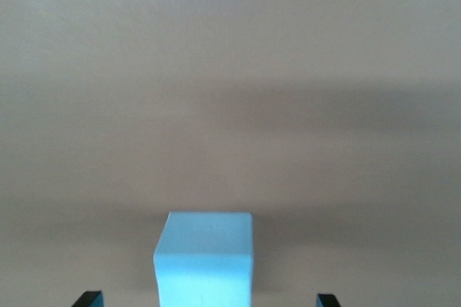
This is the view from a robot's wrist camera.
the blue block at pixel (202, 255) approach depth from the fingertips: 0.062 m.
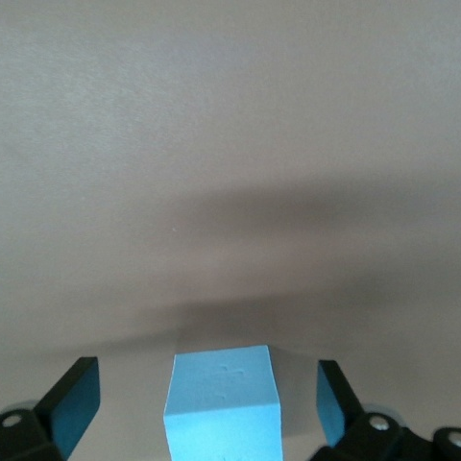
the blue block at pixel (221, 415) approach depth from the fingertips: 0.021 m.
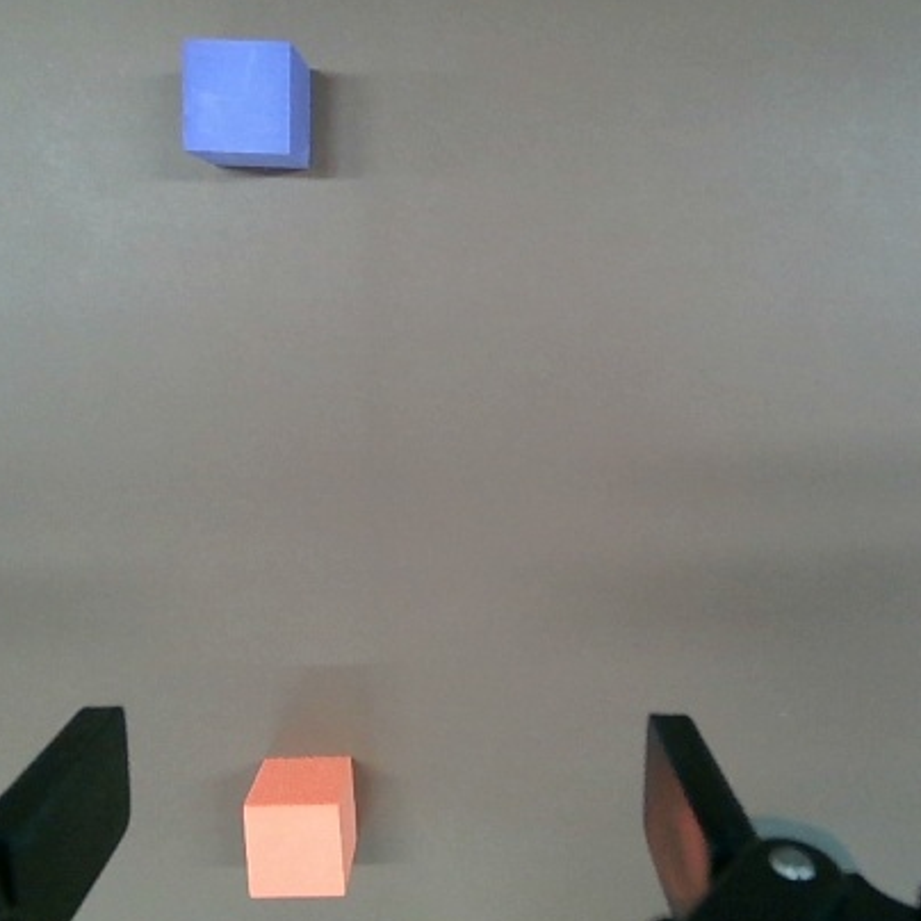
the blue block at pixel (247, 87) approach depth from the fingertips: 0.344 m.
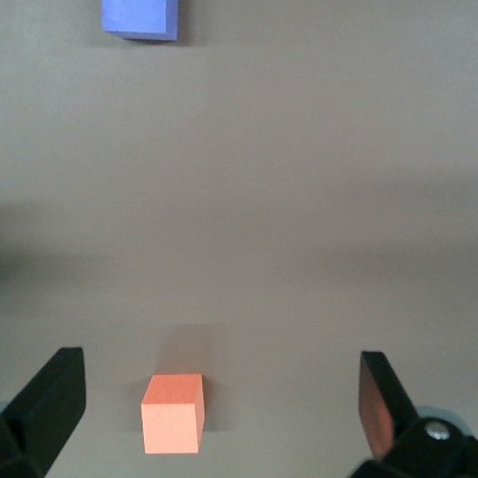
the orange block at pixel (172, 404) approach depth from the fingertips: 0.332 m.
